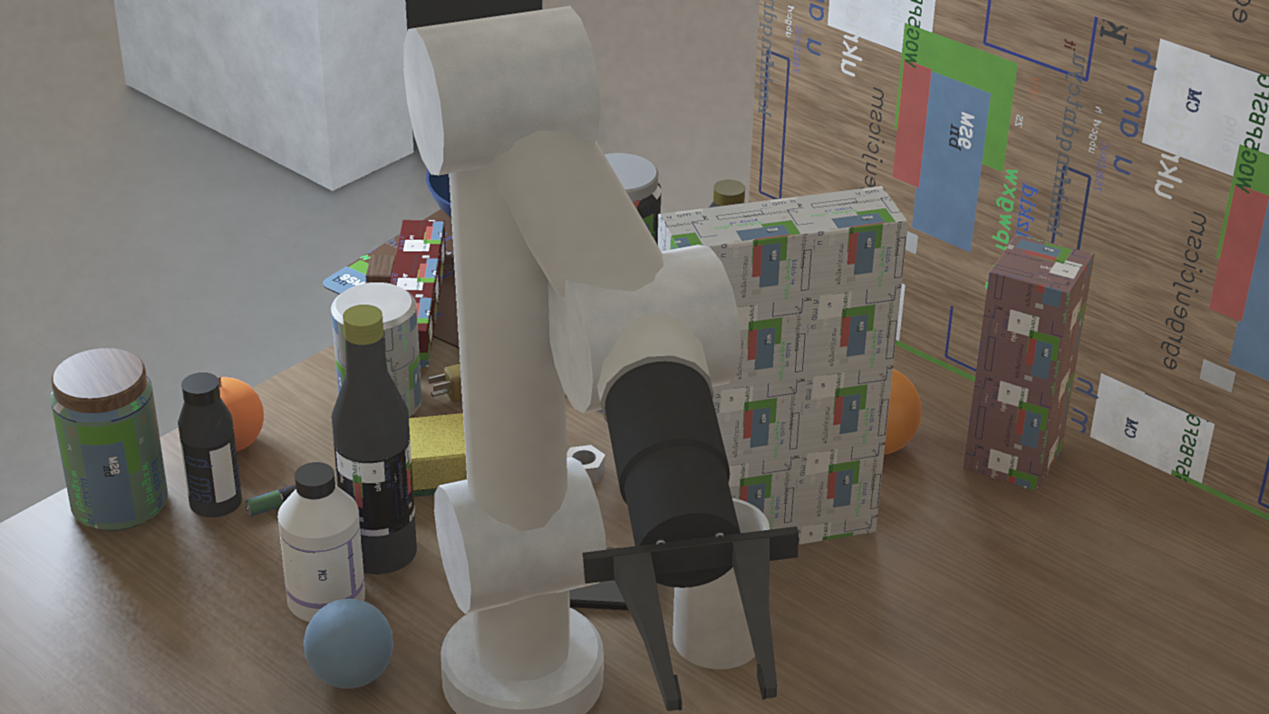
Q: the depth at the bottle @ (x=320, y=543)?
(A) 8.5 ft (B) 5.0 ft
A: (B)
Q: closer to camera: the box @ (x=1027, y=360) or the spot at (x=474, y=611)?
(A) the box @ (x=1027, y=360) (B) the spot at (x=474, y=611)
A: (B)
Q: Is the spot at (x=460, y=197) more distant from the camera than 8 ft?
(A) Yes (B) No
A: (B)
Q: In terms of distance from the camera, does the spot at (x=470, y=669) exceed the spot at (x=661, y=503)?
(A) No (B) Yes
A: (B)
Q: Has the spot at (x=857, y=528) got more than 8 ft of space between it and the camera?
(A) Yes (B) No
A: (B)
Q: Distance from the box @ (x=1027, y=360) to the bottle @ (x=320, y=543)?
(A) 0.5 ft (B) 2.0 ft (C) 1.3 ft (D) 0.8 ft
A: (B)
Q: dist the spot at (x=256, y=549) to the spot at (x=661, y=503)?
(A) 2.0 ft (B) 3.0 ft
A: (A)
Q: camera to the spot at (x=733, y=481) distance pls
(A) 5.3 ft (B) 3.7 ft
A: (A)
